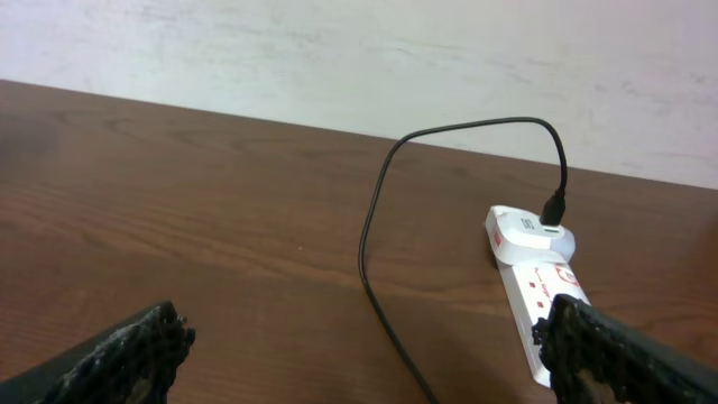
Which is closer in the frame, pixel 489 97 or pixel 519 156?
pixel 489 97

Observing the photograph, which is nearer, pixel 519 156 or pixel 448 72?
pixel 448 72

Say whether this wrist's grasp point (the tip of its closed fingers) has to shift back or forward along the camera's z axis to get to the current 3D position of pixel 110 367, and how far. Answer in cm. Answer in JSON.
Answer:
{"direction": "back", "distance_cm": 2.5}

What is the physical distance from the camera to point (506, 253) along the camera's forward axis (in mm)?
341

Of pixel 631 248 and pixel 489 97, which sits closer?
pixel 631 248

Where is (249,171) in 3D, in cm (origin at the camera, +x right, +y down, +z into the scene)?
(-14.0, -3.8, 48.0)

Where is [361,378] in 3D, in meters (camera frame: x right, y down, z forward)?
(0.004, 0.125, 0.253)

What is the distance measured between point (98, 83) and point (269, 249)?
1.744 ft

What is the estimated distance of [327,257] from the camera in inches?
13.88

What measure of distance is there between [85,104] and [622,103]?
2.845ft

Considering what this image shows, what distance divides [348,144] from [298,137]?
0.08 meters

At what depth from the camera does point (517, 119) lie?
1.847 ft

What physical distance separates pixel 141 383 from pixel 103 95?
73.6 cm

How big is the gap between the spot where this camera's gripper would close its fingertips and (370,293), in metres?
0.23

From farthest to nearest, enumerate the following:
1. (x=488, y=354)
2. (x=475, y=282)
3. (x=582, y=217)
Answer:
1. (x=582, y=217)
2. (x=475, y=282)
3. (x=488, y=354)

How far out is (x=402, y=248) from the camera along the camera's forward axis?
0.38 meters

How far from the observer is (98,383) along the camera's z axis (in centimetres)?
6.6

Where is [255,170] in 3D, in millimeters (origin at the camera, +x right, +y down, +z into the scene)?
(-133, -40, 484)

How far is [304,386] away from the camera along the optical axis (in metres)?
0.24

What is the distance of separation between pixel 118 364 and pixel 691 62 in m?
0.70

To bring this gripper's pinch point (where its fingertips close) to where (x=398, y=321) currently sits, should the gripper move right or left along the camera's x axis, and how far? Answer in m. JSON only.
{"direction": "right", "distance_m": 0.036}

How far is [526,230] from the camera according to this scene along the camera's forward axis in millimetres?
343

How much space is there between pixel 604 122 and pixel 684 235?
0.19m

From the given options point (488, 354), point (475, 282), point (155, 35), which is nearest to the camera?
point (488, 354)

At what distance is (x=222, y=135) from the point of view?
0.56 m

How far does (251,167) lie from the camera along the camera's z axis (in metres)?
0.49

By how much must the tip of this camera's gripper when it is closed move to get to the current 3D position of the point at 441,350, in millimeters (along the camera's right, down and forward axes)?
(66, 81, 184)
